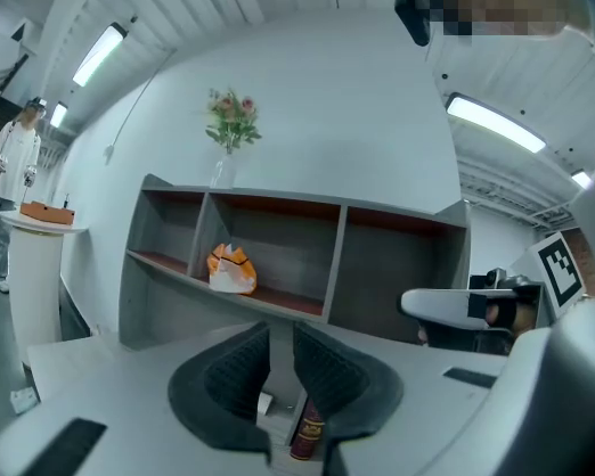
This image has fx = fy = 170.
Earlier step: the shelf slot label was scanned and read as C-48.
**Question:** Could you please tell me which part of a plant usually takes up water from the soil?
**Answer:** The roots.

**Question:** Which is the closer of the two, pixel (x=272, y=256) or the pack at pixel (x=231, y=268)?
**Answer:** the pack at pixel (x=231, y=268)

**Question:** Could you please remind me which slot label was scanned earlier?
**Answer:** C-48

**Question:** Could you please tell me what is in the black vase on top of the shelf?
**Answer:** Flowers, but the vase is white.

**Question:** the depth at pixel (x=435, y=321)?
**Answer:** 125 mm

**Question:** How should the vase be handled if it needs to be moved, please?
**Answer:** Grip it gently around its body and keep it upright so it doesn't tip over.

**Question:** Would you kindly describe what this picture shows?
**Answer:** Dark gripper fingers face a grey shelf unit that holds a crumpled orange and white item, with a vase of flowers on top and a white wall behind.

